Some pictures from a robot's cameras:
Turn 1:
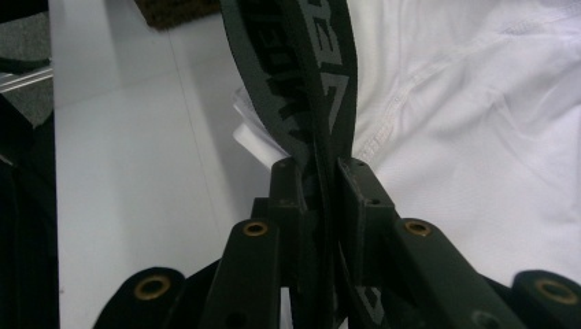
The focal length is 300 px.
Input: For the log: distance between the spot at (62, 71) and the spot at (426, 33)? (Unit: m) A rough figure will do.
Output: 0.32
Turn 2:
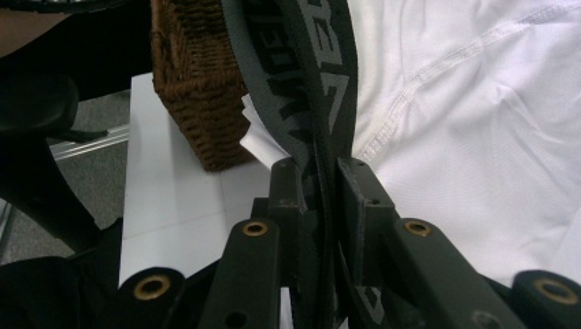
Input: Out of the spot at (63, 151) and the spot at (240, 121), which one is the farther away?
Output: spot at (63, 151)
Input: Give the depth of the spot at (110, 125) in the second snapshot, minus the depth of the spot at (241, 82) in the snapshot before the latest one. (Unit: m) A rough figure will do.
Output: 1.07
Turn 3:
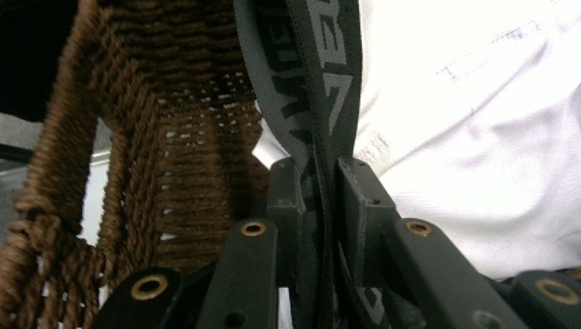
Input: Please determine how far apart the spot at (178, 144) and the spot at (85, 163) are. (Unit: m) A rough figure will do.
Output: 0.12
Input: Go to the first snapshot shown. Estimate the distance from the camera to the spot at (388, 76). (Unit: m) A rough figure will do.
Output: 0.23
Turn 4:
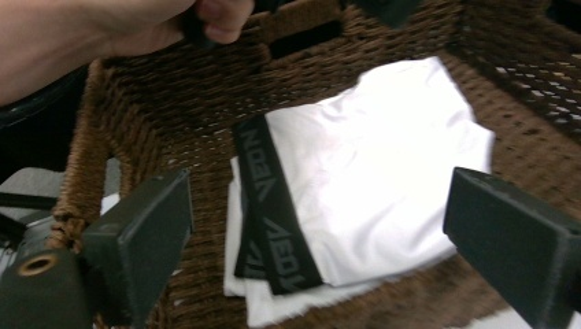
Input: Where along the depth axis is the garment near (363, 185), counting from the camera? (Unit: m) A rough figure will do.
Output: 0.25
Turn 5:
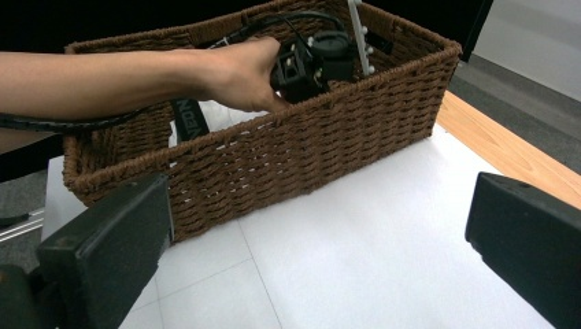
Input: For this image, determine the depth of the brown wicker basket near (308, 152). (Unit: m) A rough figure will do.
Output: 0.30
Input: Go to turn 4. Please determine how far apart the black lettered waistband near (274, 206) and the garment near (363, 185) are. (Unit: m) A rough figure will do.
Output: 0.08
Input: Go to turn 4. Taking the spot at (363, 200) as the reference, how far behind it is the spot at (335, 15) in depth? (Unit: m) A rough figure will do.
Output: 0.04
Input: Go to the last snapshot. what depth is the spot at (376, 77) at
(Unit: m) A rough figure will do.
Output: 0.28
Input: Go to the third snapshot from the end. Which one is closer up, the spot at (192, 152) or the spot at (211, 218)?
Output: spot at (211, 218)
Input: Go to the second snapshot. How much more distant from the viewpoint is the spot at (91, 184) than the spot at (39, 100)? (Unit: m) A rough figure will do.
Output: 0.86
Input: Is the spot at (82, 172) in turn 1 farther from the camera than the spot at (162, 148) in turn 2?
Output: no
